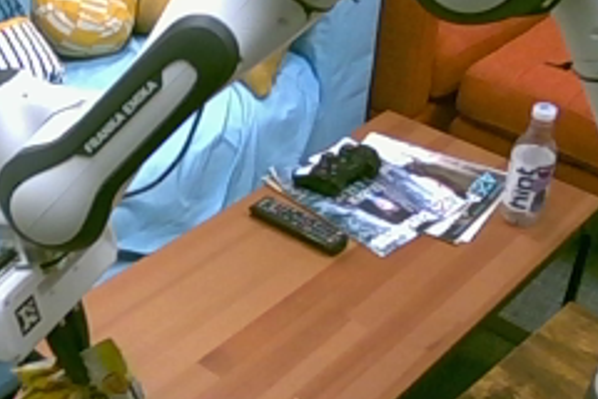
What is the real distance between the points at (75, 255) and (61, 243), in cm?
19.3
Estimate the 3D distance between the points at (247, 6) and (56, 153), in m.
0.197
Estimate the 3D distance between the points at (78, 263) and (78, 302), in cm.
4.6
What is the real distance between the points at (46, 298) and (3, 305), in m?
0.063
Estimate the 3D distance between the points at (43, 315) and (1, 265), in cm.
7.3
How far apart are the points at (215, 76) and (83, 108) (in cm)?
17.4
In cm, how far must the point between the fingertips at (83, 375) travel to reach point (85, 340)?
4.4
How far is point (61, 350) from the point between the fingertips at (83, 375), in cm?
4.9
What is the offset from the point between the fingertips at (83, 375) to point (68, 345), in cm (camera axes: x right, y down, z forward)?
-1.0, -3.8, -4.4
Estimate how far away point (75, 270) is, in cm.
103.6
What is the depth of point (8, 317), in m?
0.946
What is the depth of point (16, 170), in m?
0.834
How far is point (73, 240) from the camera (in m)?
0.844
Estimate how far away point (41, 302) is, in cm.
98.8
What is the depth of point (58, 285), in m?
1.011
